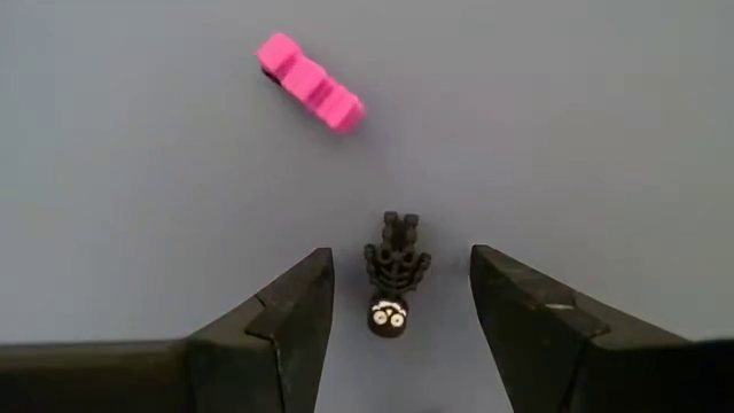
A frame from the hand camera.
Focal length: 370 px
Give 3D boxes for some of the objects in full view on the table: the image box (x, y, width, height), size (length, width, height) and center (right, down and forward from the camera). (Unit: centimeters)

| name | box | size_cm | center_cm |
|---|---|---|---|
| pink plastic toy block | [256, 33, 109, 100] | [3.5, 1.2, 1.5] | [-1.6, -3.4, 10.7] |

